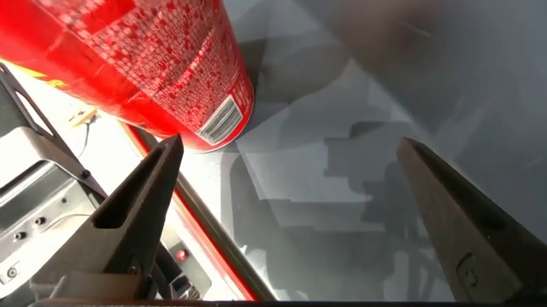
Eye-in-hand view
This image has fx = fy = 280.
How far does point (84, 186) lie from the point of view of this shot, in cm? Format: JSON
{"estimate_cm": 34.1}
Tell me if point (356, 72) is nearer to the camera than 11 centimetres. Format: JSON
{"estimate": false}
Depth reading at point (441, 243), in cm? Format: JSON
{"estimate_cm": 9.1}
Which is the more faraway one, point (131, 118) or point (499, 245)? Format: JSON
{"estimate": "point (131, 118)"}
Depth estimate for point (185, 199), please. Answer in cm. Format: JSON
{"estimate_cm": 18.1}
